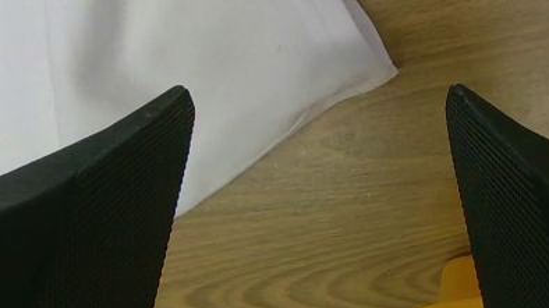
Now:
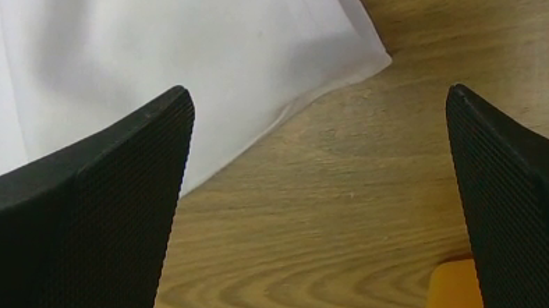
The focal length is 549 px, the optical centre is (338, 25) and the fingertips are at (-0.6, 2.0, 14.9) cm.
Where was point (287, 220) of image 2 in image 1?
[307, 220]
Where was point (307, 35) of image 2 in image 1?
[322, 47]
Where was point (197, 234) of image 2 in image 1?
[222, 236]
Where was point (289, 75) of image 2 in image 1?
[306, 84]
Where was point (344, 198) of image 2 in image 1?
[361, 198]
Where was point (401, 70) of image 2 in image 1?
[413, 77]
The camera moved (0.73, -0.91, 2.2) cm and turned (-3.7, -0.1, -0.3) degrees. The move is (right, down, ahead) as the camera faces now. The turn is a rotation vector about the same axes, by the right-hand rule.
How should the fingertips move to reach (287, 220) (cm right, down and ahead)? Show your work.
Same point in image 1: (307, 220)
Lens distortion: small
Without the rotation = (307, 220) rotated by (3.7, 0.1, 0.3) degrees = (308, 181)
Shift in y = 181 - 220 = -39 px
Pixels from centre = 181 - 25 = 156 px
Depth = (focal length × move down - pixels from centre × move ahead) / shift = (549 × (-0.91) - 156 × 2.2) / (-39) = (-499.59 - 343.2) / (-39) = -842.79 / (-39) = 21.6 cm
Right of the camera = (x - centre x) × depth / focal length = (287 - 338) × 21.6 / 549 = -2.0 cm
Down from the camera = (y - centre y) × depth / focal length = (220 - 25) × 21.6 / 549 = 7.7 cm
From the fingertips = (right, down, depth) - fingertips = (-2.0, 7.7, 21.6) - (-0.6, 2.0, 14.9) = (-1.4, 5.7, 6.7) cm
Is that point where the fingertips would close? no
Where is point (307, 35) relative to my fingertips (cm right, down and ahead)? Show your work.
Same point in image 1: (322, 47)
Lens distortion: small
Without the rotation = (322, 47) rotated by (3.7, 0.1, 0.3) degrees = (323, 11)
Shift in y = 11 - 35 = -24 px
Pixels from centre = 11 - 25 = -14 px
Depth = (focal length × move down - pixels from centre × move ahead) / shift = (549 × (-0.91) - (-14) × 2.2) / (-24) = (-499.59 - (-30.8)) / (-24) = -468.79 / (-24) = 19.5 cm
Right of the camera = (x - centre x) × depth / focal length = (307 - 338) × 19.5 / 549 = -1.1 cm
Down from the camera = (y - centre y) × depth / focal length = (35 - 25) × 19.5 / 549 = 0.4 cm
From the fingertips = (right, down, depth) - fingertips = (-1.1, 0.4, 19.5) - (-0.6, 2.0, 14.9) = (-0.5, -1.6, 4.6) cm
Is that point where the fingertips would close? no
